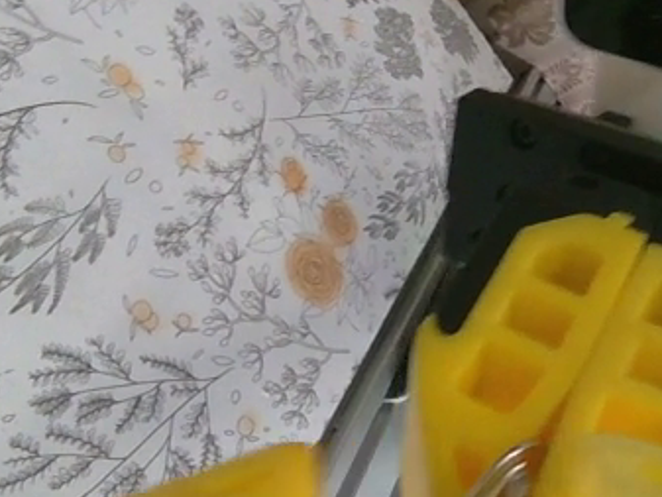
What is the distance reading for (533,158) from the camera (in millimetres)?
153

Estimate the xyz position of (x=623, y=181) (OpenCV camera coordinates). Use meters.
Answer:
(0.057, -0.013, 0.143)

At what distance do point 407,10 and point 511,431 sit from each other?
52.5 cm

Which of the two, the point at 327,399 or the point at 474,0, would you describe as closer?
the point at 327,399

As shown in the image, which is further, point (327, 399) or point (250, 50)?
point (250, 50)

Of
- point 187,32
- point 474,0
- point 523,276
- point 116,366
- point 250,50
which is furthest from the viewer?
point 474,0

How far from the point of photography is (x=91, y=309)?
0.327 metres

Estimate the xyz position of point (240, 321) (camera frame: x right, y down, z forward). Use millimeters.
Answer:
(-42, 34, 376)

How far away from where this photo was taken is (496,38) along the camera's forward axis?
2.355 ft

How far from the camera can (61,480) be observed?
297 mm

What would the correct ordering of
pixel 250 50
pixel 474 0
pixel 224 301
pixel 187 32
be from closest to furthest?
pixel 224 301, pixel 187 32, pixel 250 50, pixel 474 0

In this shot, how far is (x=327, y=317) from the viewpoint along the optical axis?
16.40 inches

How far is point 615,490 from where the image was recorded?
0.247 feet

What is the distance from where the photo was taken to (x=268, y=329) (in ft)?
1.265

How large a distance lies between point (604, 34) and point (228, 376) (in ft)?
0.877

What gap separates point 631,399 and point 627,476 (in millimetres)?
32

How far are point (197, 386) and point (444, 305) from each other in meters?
0.242

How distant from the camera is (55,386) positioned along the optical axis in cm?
30.7

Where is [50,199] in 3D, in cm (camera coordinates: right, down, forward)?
(-11.4, -2.1, 33.1)

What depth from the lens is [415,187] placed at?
0.512 metres

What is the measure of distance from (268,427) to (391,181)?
7.62 inches

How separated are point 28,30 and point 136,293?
0.126 meters

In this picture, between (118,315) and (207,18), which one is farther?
(207,18)
